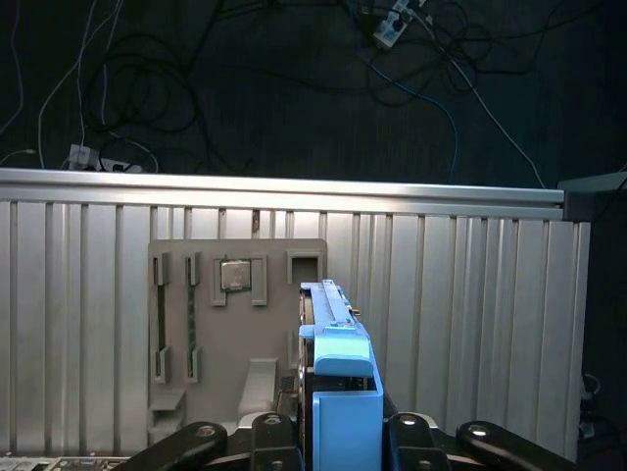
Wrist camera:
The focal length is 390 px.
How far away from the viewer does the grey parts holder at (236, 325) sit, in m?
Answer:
Estimated at 0.452 metres.
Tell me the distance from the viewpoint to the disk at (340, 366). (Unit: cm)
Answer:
Approximately 11.4 centimetres.
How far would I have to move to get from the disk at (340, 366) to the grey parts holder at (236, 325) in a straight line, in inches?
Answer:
Somewhere around 14.1 inches.
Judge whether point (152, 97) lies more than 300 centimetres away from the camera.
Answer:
no
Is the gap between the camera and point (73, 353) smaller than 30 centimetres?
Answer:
no
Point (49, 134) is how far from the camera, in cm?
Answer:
The camera is 124.5 centimetres from point (49, 134).
